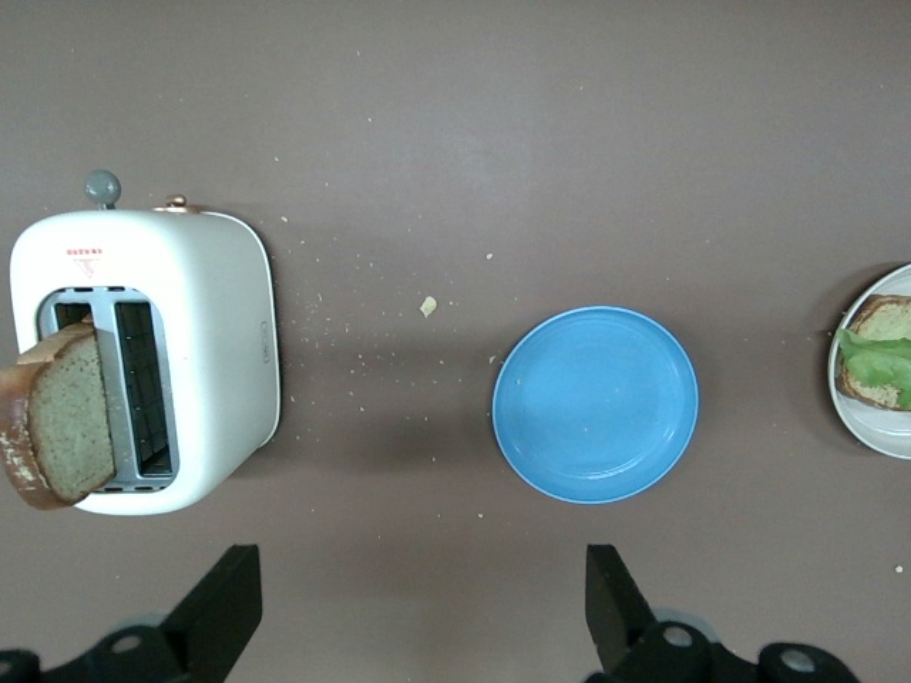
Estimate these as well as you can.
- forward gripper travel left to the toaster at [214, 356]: 240 mm
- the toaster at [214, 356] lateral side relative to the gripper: Left
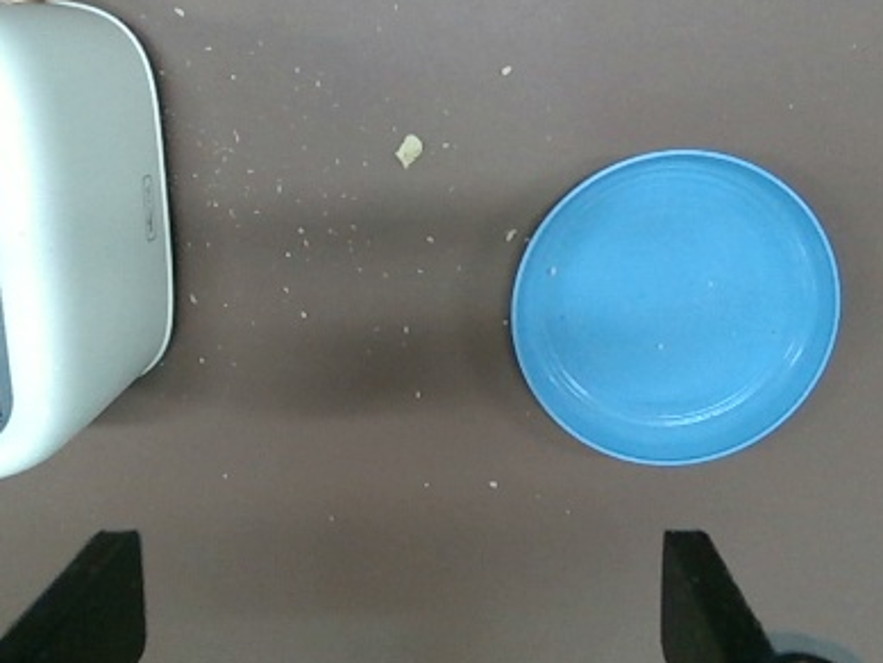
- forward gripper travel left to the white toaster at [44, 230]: 228 mm
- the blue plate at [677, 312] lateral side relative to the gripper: Right
